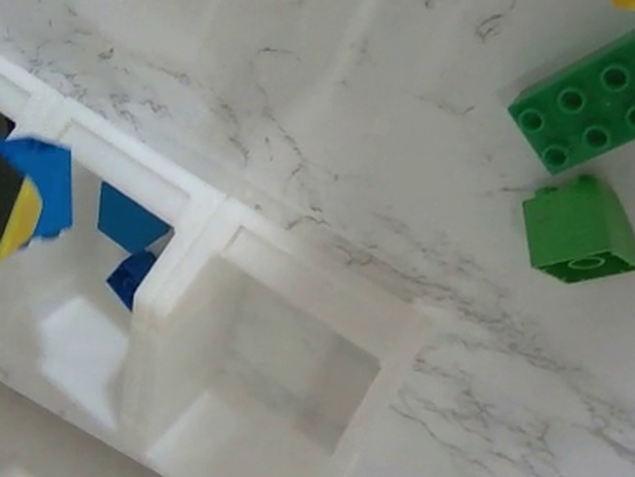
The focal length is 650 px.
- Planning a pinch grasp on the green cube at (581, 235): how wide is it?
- 3.8 cm.
